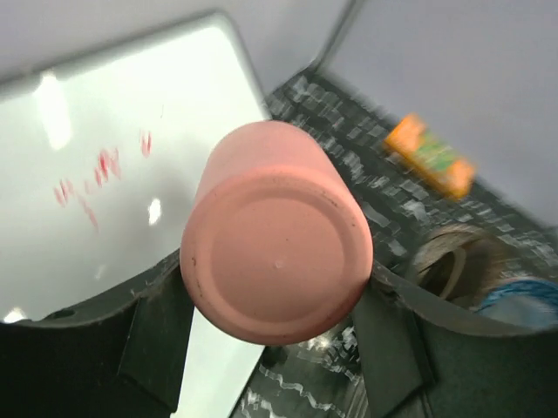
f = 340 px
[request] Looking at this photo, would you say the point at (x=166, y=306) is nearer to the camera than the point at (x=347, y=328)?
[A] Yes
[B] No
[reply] [A] Yes
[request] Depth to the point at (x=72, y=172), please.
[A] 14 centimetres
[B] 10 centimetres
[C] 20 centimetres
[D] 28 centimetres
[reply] [C] 20 centimetres
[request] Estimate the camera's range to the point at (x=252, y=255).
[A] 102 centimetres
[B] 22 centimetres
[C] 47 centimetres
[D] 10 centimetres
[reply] [D] 10 centimetres
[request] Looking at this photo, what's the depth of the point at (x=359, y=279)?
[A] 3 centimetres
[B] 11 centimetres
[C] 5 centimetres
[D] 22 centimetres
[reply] [B] 11 centimetres
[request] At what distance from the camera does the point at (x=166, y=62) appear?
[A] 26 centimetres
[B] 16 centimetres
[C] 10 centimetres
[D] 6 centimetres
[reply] [A] 26 centimetres
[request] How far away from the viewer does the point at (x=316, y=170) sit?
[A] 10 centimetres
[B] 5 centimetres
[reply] [A] 10 centimetres
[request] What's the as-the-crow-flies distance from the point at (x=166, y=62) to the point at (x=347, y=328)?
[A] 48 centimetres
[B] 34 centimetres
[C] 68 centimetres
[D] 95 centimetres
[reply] [B] 34 centimetres
